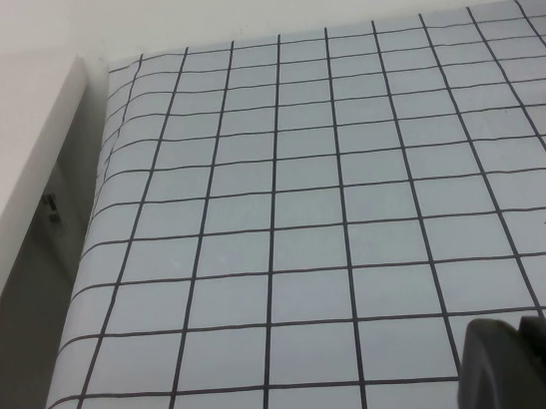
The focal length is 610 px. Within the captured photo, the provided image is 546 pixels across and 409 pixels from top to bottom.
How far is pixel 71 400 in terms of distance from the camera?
31.8cm

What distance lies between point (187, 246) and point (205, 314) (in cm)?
6.3

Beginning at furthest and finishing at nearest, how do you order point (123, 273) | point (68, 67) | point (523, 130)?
1. point (68, 67)
2. point (523, 130)
3. point (123, 273)

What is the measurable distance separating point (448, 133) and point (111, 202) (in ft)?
0.855

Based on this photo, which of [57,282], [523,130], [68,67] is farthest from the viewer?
[57,282]

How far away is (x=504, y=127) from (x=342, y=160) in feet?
0.413

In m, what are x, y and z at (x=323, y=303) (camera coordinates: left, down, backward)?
(-0.029, 0.057, -0.348)

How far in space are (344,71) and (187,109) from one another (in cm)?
15.0

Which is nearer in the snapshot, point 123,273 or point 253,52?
point 123,273

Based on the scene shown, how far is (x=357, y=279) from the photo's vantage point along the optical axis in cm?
35.9

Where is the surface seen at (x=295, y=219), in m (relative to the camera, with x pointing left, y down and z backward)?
(-0.015, 0.010, -0.408)

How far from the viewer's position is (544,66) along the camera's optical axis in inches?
20.72

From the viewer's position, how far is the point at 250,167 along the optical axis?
0.464 m

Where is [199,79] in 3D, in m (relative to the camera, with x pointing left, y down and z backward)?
(0.071, -0.121, -0.589)

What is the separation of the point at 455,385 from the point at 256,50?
424 mm

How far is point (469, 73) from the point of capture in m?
0.533

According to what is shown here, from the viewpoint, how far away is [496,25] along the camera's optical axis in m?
0.600

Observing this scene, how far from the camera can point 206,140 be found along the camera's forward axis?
0.502 m

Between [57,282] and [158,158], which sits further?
[57,282]

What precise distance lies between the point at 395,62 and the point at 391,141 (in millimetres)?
132

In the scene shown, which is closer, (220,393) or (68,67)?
(220,393)

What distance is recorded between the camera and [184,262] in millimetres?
389

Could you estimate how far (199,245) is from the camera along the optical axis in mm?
400
